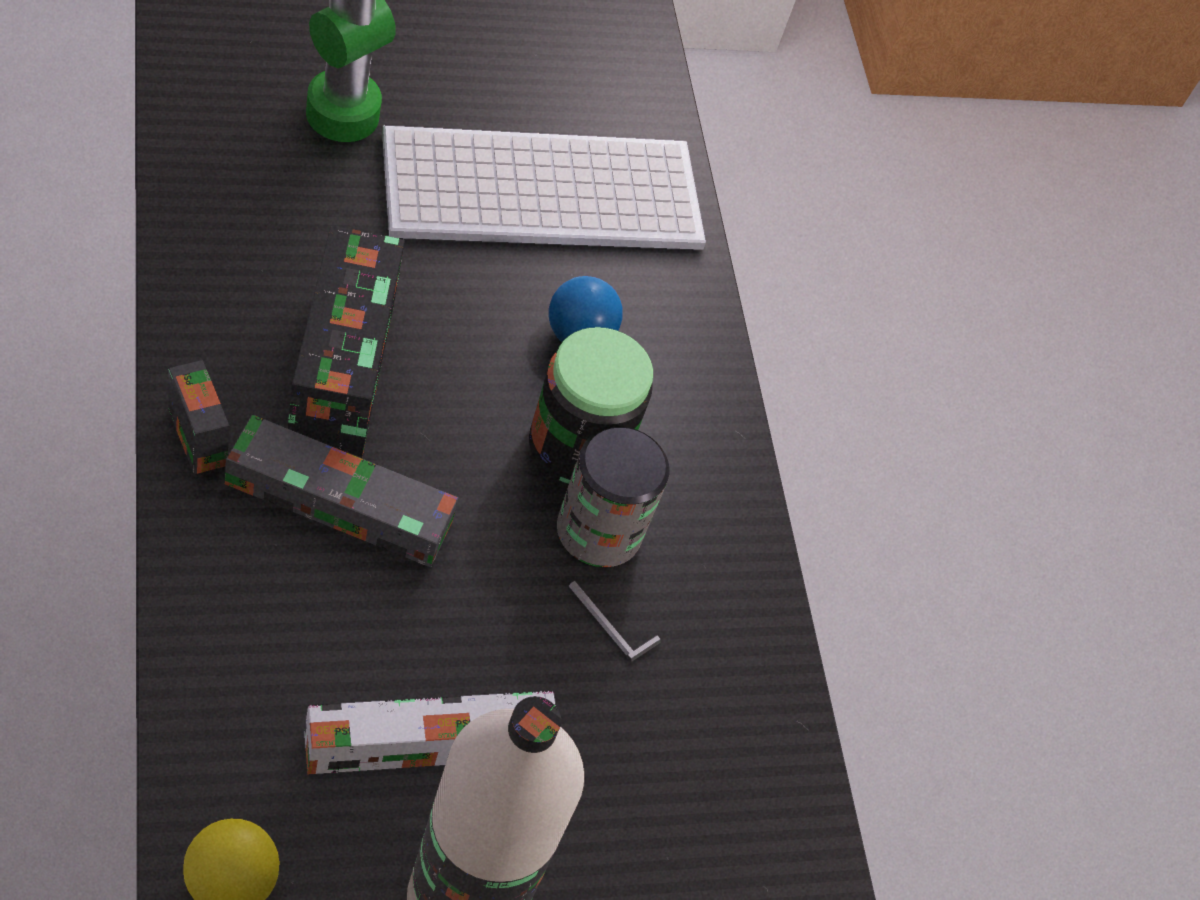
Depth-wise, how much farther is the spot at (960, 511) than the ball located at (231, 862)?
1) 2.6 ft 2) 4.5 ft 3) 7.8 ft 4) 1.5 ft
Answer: 2)
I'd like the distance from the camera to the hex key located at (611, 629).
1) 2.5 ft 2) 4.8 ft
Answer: 2)
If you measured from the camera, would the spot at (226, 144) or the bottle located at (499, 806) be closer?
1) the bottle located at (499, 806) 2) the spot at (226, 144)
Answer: 1)
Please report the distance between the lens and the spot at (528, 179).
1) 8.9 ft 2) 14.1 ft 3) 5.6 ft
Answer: 3)
